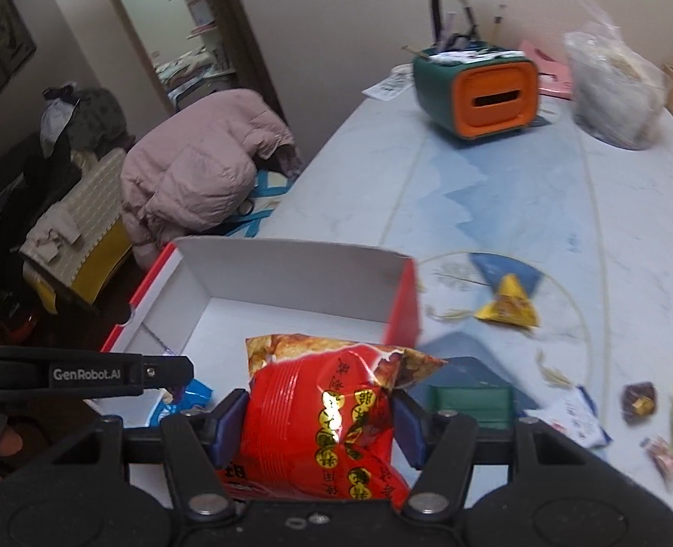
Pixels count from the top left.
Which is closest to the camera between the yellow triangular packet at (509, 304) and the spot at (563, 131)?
The yellow triangular packet at (509, 304) is nearer the lens.

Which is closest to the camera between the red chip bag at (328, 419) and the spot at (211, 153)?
The red chip bag at (328, 419) is nearer the lens.

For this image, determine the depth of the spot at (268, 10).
I'd estimate 95.8 cm.

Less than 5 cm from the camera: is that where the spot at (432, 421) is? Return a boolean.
False

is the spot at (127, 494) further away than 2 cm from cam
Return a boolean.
True

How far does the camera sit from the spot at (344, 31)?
Close to 95.0 cm.

